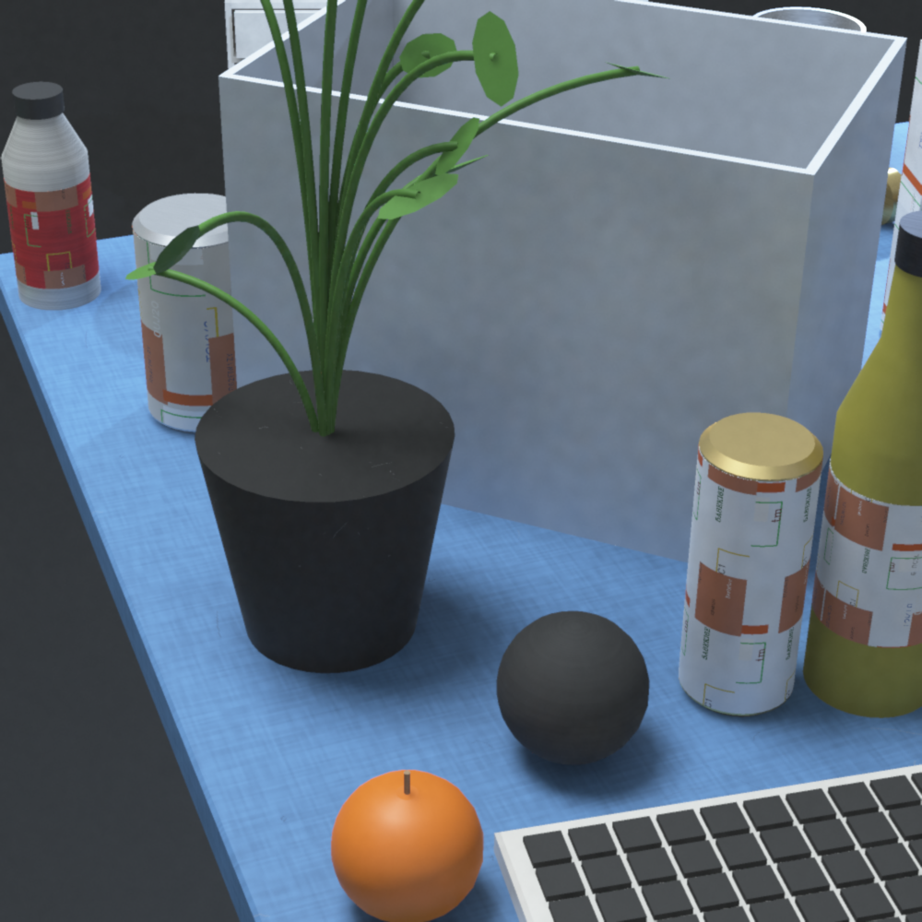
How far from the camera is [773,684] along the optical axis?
85.0cm

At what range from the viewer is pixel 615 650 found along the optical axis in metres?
0.80

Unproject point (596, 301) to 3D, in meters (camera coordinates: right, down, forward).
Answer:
(0.065, -0.077, 0.912)

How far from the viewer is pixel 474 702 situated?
86.8cm

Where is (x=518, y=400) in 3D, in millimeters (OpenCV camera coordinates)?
(29, -31, 958)

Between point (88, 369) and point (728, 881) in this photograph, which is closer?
point (728, 881)

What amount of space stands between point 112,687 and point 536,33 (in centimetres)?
141.2

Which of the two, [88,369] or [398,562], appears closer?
[398,562]

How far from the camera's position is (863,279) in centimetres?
103.3

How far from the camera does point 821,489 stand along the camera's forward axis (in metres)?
1.03

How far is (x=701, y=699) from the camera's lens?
0.86m

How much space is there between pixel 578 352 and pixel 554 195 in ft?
0.27

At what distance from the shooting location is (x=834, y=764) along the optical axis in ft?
2.73

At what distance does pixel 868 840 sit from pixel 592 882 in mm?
116

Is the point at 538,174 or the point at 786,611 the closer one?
the point at 786,611

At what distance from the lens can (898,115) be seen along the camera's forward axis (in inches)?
155.19

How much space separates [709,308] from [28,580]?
1.75m

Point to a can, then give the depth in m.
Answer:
(184, 313), 1.024 m
